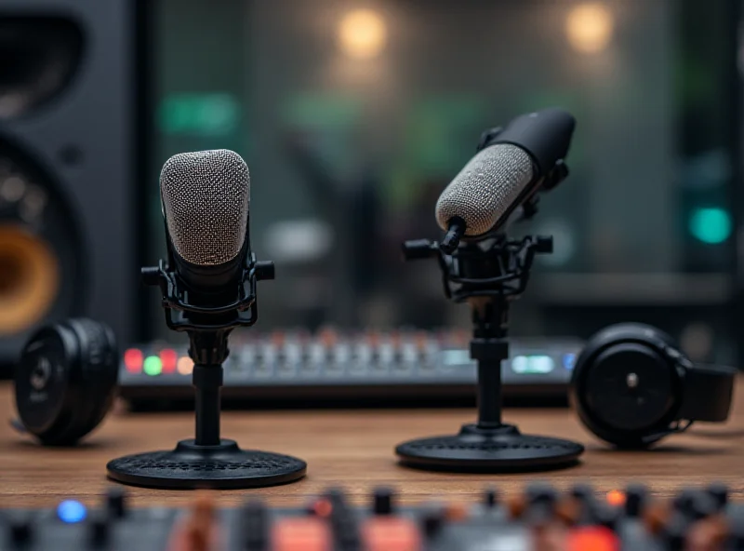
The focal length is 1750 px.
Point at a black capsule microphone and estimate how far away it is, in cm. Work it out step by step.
Position in the image: (505, 175)
Endpoints: (440, 246), (568, 114)
Size in pixels = sqrt((568 - 440)**2 + (246 - 114)**2) = 184 px
Real size ~ 11.8 cm
Depth = focal length * real size / size in pixels = 1750 * 11.8 / 184 = 112.2 cm
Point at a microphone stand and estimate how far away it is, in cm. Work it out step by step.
Position in the image: (206, 384)
Endpoints: (205, 487), (245, 245)
Size in pixels = sqrt((245 - 205)**2 + (487 - 245)**2) = 245 px
Real size ~ 15.2 cm
Depth = focal length * real size / size in pixels = 1750 * 15.2 / 245 = 108.6 cm
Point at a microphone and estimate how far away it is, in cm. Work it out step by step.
Position in the image: (206, 221)
Endpoints: (203, 151), (212, 303)
Size in pixels = sqrt((212 - 203)**2 + (303 - 151)**2) = 152 px
Real size ~ 9.1 cm
Depth = focal length * real size / size in pixels = 1750 * 9.1 / 152 = 104.8 cm
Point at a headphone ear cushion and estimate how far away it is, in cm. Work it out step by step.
Position in the image: (67, 380)
Endpoints: (43, 443), (89, 319)
Size in pixels = sqrt((89 - 43)**2 + (443 - 319)**2) = 132 px
Real size ~ 9.5 cm
Depth = focal length * real size / size in pixels = 1750 * 9.5 / 132 = 125.9 cm
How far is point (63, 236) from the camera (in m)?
1.67
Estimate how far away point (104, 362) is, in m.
1.26
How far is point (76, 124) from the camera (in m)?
1.67
